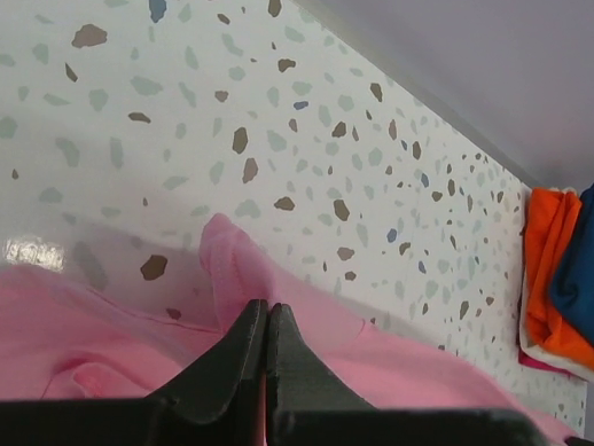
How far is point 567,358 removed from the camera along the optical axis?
1.883 ft

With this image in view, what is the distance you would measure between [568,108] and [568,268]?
0.629 feet

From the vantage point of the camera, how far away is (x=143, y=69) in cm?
28.9

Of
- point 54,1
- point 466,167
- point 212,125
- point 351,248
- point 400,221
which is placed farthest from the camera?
point 466,167

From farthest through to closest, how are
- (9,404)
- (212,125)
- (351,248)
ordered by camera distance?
(351,248) → (212,125) → (9,404)

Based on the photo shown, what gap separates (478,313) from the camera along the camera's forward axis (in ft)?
1.720

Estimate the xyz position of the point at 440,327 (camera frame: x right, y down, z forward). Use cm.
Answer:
(15.4, 11.1, 47.4)

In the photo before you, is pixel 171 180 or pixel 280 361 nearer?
pixel 280 361

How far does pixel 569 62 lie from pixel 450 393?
1.069 feet

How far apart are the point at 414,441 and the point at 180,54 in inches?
12.45

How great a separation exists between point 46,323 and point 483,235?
18.63 inches

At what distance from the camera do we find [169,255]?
0.954 feet

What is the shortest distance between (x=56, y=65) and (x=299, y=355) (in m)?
0.244

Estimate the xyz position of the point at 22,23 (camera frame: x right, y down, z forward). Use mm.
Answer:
(-152, -110, 247)

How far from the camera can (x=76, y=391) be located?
232 millimetres

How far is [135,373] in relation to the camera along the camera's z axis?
25.2cm

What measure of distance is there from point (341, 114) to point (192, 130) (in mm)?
148

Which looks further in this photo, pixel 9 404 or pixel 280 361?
pixel 280 361

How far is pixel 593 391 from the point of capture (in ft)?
2.429

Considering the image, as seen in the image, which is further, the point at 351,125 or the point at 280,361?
the point at 351,125

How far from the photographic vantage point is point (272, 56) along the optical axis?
35.5 cm

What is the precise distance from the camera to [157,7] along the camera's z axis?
0.298 m

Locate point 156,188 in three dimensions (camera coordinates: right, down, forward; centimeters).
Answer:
(-9.1, -2.2, 28.9)
